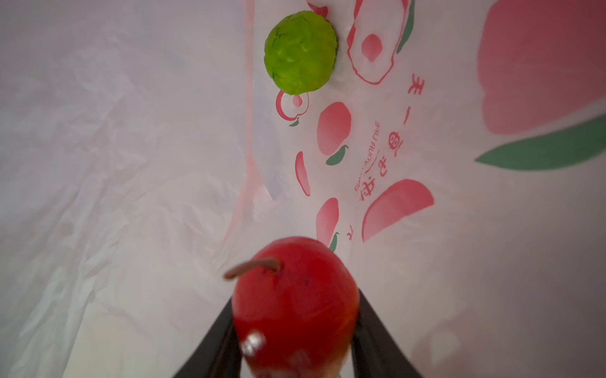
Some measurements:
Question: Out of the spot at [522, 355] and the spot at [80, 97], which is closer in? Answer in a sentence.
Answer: Between the spot at [522, 355] and the spot at [80, 97], the lens is nearest to the spot at [522, 355].

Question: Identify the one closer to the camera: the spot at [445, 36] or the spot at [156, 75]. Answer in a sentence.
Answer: Looking at the spot at [445, 36] and the spot at [156, 75], what sits nearer the lens is the spot at [445, 36].

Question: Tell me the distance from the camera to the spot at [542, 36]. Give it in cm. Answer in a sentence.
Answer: The camera sees the spot at [542, 36] at a depth of 8.4 centimeters.

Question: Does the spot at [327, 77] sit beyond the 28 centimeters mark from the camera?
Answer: no

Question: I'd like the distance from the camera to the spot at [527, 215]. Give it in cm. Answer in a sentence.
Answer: Relative to the camera, the spot at [527, 215] sits at a depth of 10.3 centimeters.

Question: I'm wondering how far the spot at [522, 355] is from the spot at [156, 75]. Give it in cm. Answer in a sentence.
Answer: Between the spot at [156, 75] and the spot at [522, 355], the distance is 56.6 centimeters.

